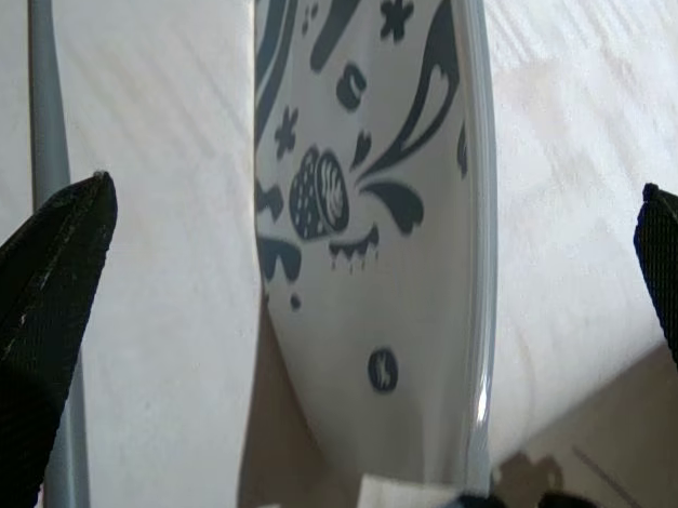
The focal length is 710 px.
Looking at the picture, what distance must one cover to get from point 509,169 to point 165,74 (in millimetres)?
132

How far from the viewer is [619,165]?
29.8 cm

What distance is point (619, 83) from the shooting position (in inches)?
12.40

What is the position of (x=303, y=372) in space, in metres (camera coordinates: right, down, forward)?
(-0.010, 0.032, 0.190)

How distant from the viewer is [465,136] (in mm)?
139

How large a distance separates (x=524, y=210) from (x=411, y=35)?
0.125 m

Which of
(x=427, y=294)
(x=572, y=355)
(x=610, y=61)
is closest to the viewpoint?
(x=427, y=294)

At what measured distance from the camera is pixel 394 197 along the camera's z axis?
157 mm

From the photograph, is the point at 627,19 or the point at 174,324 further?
the point at 627,19

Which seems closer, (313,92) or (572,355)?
(313,92)

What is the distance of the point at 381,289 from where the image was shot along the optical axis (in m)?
0.160

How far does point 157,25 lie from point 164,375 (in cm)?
10.6

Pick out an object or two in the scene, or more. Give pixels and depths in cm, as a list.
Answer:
- toothbrush (45, 96): 18.9 cm
- bag (387, 282): 15.8 cm

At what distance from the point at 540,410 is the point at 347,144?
131mm

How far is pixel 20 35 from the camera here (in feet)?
0.625

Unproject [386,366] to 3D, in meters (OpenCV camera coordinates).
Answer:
(0.010, 0.025, 0.158)

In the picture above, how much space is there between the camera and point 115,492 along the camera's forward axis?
0.171m

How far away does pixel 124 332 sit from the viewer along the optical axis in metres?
0.182
